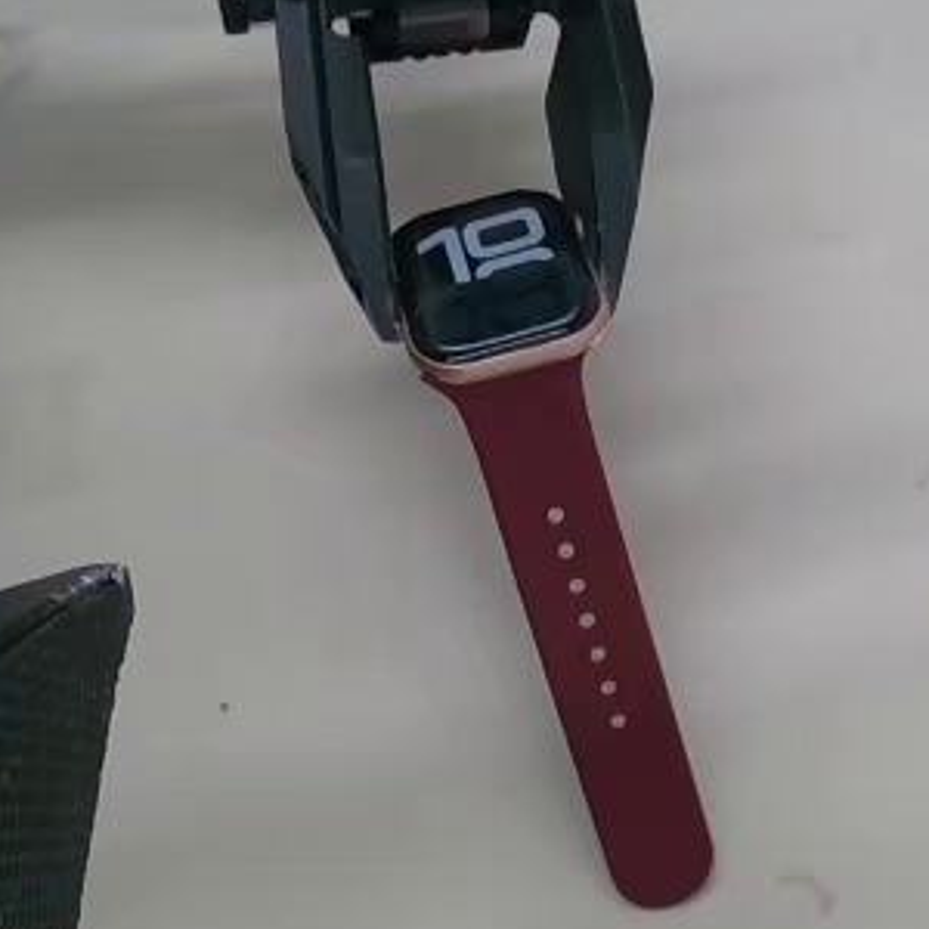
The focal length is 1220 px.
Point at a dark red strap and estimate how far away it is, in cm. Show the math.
Position in the image: (524, 419)
Edge pixels: (509, 378), (695, 894)
Size in pixels = √((695 - 509)² + (894 - 378)²) = 548 px
True size ≈ 9.7 cm
Depth = focal length · true size / size in pixels = 1220 · 9.7 / 548 = 21.6 cm
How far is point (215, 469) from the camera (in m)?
0.276
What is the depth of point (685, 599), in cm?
24.8
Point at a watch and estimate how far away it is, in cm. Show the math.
Position in the image: (503, 308)
Edge pixels: (464, 208), (711, 850)
Size in pixels = √((711 - 464)² + (850 - 208)²) = 688 px
True size ≈ 12.2 cm
Depth = focal length · true size / size in pixels = 1220 · 12.2 / 688 = 21.6 cm
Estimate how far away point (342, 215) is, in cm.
21.0
